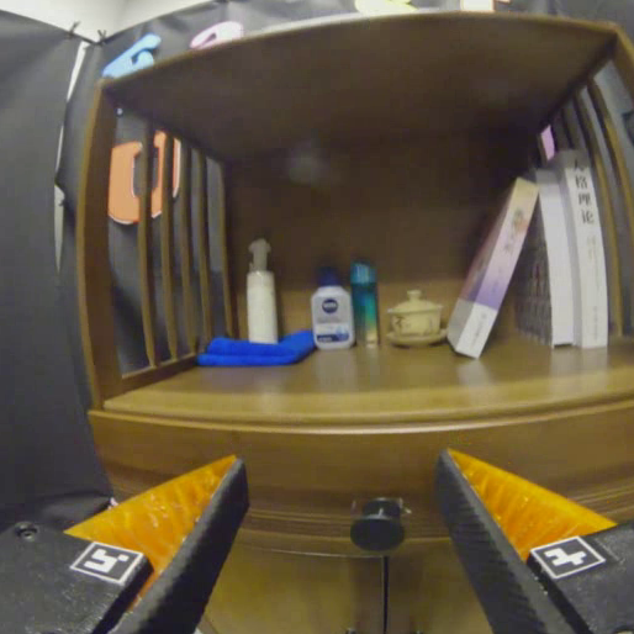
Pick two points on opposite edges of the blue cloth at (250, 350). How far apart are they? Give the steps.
Physical span: about 16.0 cm
Opposite edges: (198, 355), (314, 345)
Span in the image = sqrt((314 - 198)^2 + (355 - 345)^2) = 116 px
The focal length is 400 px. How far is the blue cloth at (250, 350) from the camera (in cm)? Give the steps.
Distance = focal length * physical span / span in the image = 400 * 16.0 / 116 = 55.2 cm
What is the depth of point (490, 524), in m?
0.090
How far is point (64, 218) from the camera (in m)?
1.030
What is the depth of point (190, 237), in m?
0.534
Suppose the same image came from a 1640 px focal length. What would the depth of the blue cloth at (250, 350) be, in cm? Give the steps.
Distance = focal length * physical span / span in the image = 1640 * 16.0 / 116 = 226.2 cm
